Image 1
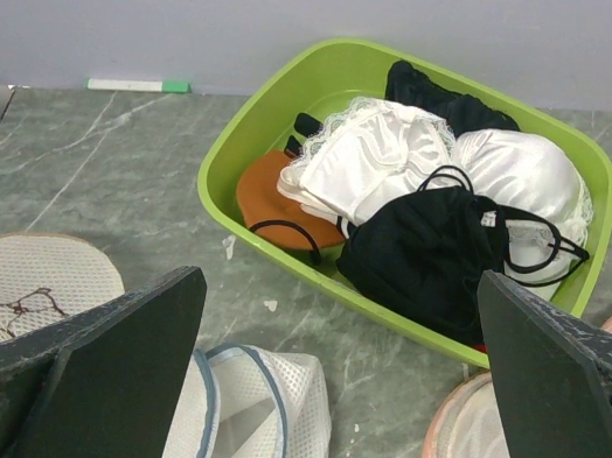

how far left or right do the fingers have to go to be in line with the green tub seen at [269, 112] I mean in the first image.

Looks like 9.2 cm left.

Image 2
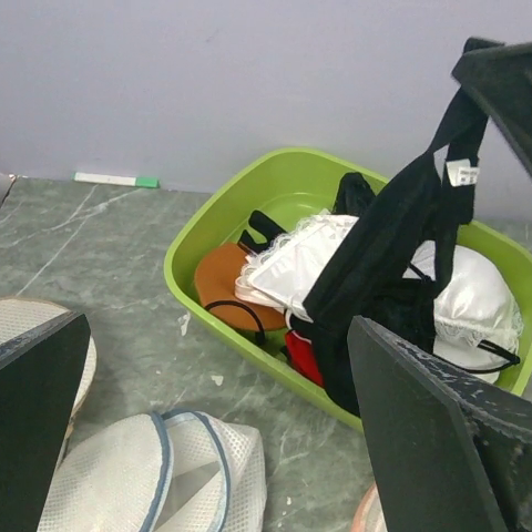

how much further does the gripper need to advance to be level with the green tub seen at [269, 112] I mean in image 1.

33.7 cm or so.

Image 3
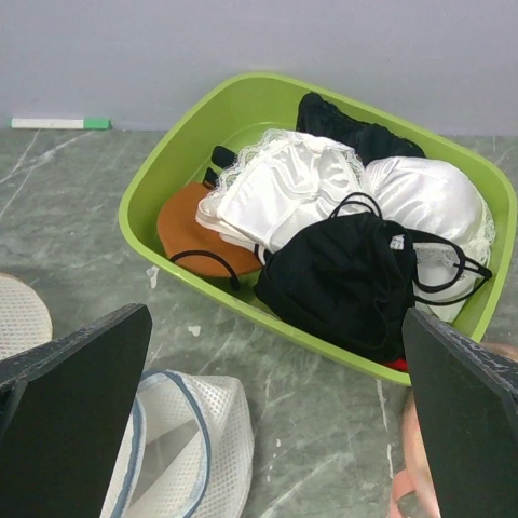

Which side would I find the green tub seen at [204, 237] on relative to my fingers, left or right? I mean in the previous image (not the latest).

My answer: left.

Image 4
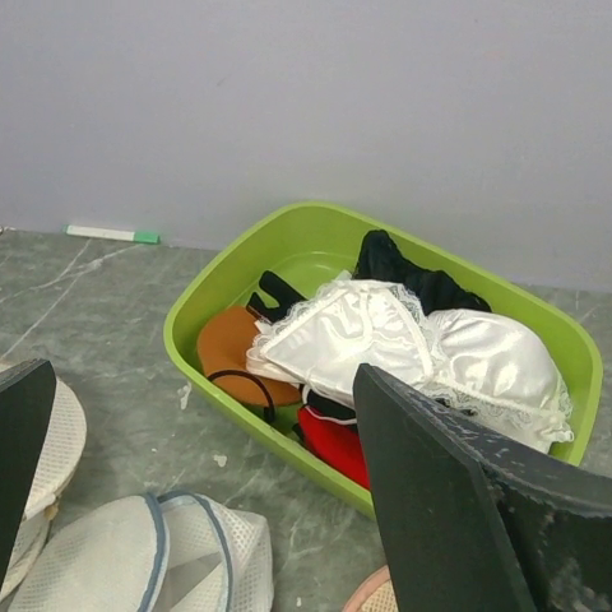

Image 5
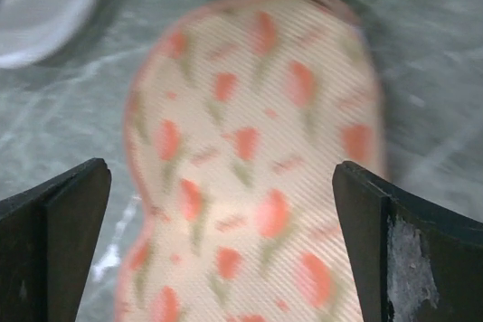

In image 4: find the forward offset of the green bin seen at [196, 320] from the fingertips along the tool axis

The green bin seen at [196, 320] is 25.6 cm ahead.

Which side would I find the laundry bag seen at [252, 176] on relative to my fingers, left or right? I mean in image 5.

I'd say right.

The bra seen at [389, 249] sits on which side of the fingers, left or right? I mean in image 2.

Right, that's it.

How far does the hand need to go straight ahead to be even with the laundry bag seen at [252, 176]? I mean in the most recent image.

5.5 cm ahead.

